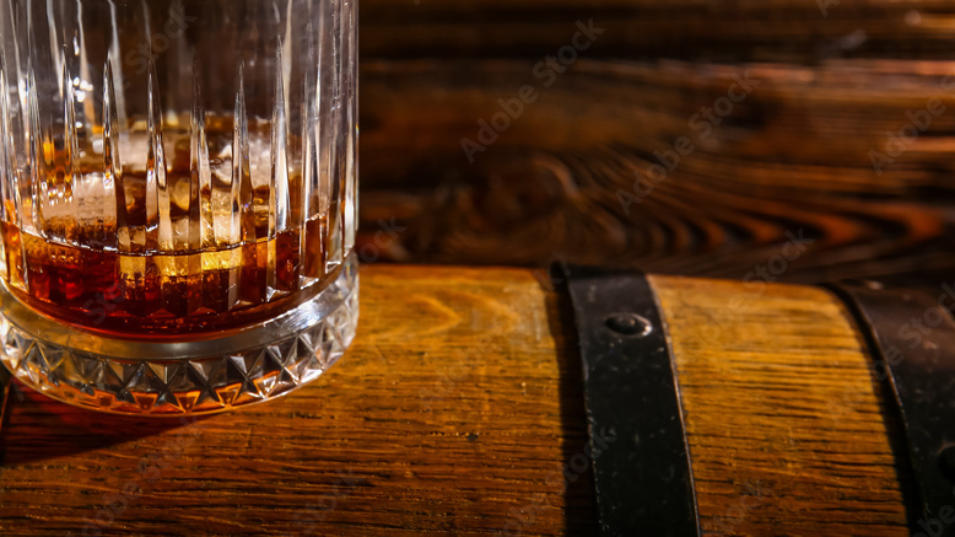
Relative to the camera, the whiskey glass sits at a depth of 0.40m.
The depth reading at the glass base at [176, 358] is 0.39m.
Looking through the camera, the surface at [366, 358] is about 0.42m away.
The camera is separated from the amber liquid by 0.38m.
